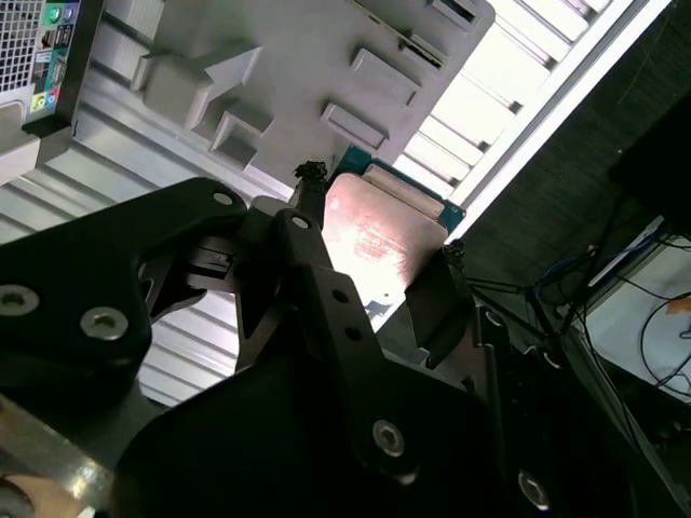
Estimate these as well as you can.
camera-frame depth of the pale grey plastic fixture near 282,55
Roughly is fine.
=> The scene depth at the pale grey plastic fixture near 282,55 is 338 mm.
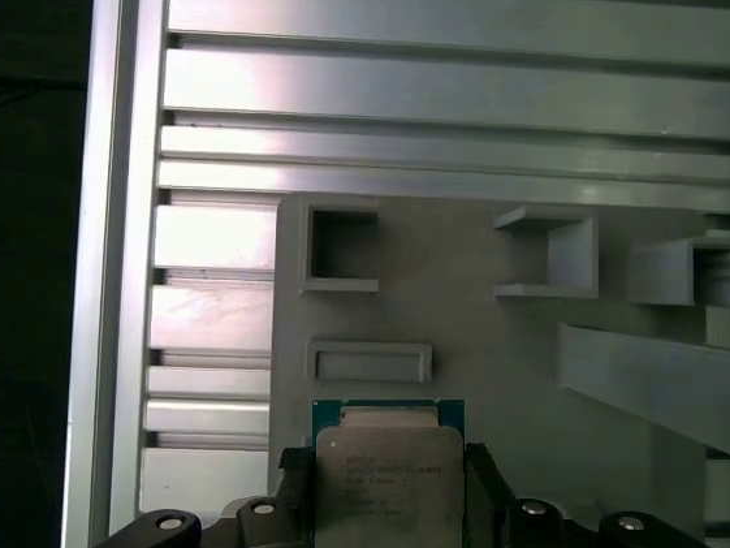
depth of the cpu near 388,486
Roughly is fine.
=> The scene depth at the cpu near 388,486 is 148 mm.
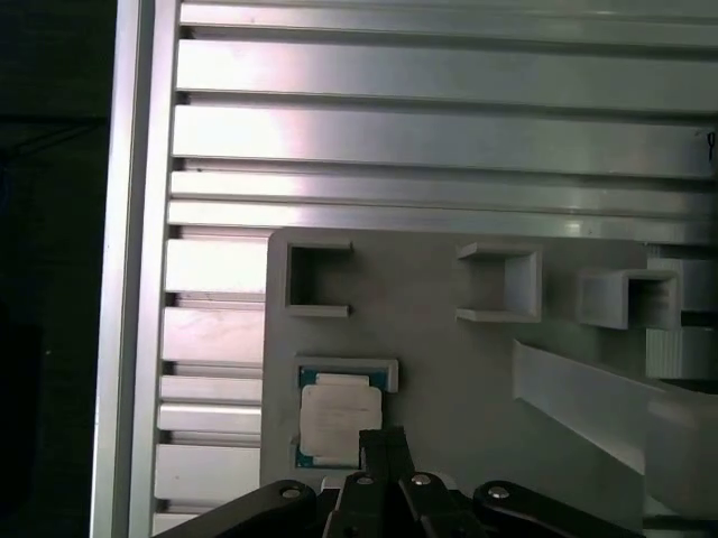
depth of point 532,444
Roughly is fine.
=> The scene depth at point 532,444 is 252 mm.
